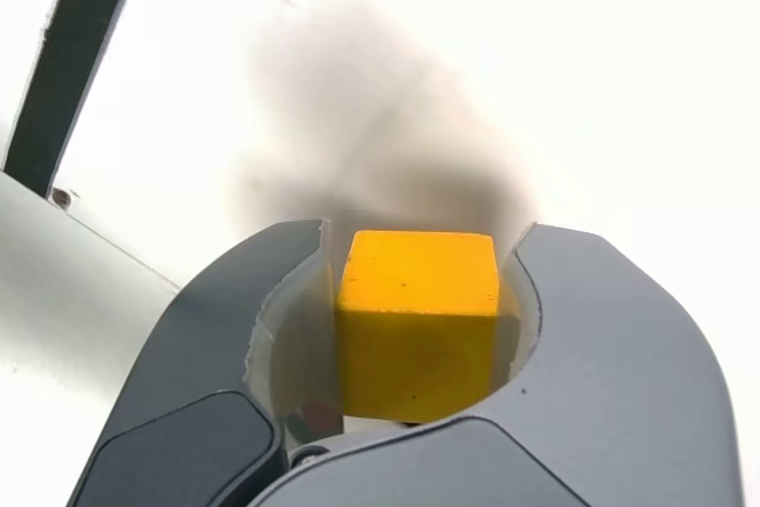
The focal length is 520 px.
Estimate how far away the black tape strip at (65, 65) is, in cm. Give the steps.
True size ≈ 2.0 cm
Edges: (39, 56), (93, 75)
Apparent size = √((93 - 39)² + (75 - 56)²) = 57 px
Depth = focal length × true size / apparent size = 520 × 2.0 / 57 = 18.2 cm
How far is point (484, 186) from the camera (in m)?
0.18
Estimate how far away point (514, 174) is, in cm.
17.8
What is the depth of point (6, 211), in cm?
22.0
